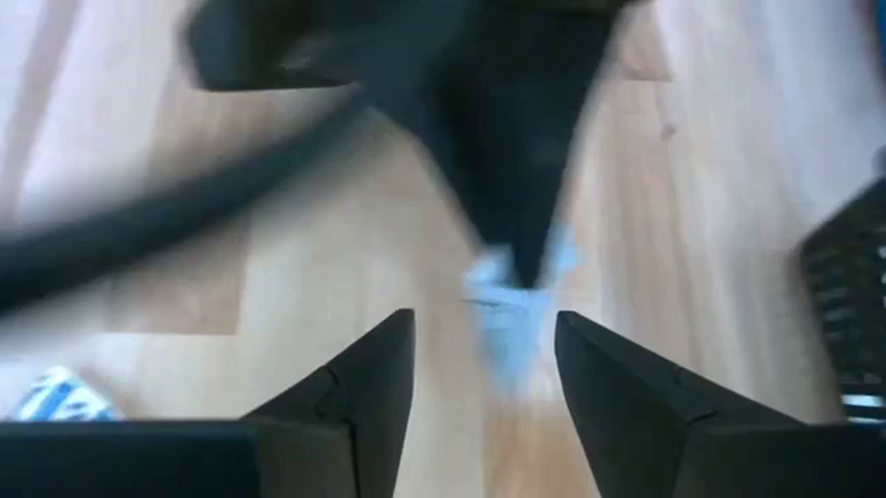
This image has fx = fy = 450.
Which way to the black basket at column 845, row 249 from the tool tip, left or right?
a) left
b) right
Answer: b
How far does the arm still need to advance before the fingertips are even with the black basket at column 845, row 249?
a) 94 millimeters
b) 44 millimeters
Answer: b
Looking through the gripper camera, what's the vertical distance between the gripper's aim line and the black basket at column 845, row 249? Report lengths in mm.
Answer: up: 4 millimeters
